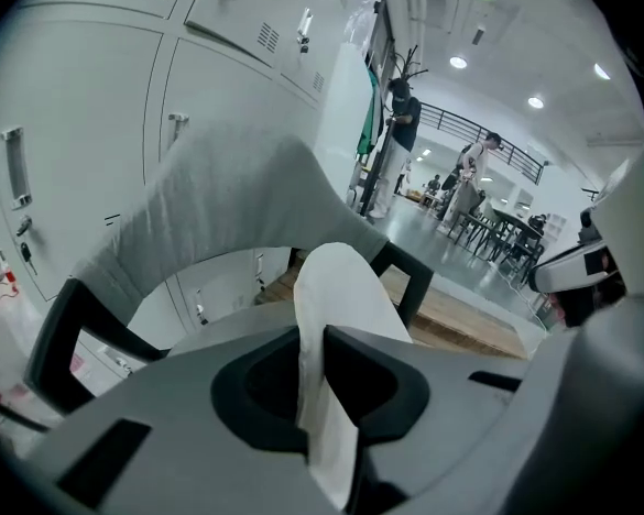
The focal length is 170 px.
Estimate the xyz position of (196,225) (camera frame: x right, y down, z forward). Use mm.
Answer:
(-224, -56, 250)

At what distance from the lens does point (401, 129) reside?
129.0cm

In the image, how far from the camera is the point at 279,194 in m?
0.330

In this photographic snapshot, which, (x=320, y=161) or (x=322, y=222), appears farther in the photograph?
(x=320, y=161)

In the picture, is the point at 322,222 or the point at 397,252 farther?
the point at 322,222

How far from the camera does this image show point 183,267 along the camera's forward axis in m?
0.254

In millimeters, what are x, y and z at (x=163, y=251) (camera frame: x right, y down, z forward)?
(-253, -6, 205)

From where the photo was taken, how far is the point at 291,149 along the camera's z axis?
0.986 ft

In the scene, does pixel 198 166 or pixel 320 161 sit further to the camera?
pixel 320 161

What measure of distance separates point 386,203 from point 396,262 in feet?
5.529

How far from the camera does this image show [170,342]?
1.254 feet

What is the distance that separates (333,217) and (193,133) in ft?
1.032

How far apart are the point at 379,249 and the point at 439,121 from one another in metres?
6.550

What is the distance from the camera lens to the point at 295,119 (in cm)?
45.4

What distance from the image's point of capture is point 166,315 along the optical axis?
0.347 meters

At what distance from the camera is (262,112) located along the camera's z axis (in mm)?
337

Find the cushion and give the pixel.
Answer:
(338, 296)

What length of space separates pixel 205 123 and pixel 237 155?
0.274 ft
